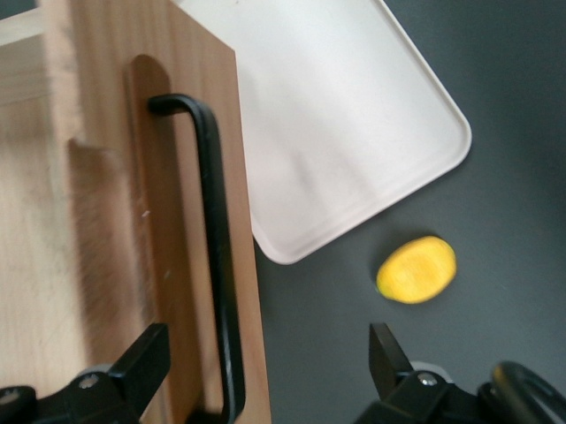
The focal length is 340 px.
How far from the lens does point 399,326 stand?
39.4 cm

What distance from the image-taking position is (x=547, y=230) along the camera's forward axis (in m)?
0.335

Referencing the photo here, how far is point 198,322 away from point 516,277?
327 mm

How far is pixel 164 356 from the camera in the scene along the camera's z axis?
5.34 inches

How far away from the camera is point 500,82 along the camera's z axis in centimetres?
33.7

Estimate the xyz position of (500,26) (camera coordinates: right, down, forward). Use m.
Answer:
(0.210, -0.184, 0.333)

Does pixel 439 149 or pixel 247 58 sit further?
pixel 247 58

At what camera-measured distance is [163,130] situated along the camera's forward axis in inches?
6.92

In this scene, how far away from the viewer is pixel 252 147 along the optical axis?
1.427ft

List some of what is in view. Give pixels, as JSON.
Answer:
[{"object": "dark wire handle", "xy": [212, 257]}]

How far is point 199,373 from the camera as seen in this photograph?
0.181m

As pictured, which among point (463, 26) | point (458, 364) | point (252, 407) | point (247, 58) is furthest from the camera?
point (247, 58)

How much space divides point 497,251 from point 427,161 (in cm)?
11.8

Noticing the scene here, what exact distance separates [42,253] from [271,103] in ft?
0.944

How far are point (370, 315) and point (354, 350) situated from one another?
0.050 metres

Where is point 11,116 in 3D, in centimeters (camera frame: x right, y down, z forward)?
(-19.9, -6.9, 24.3)

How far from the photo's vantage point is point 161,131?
174mm

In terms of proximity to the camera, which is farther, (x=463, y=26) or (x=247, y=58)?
(x=247, y=58)
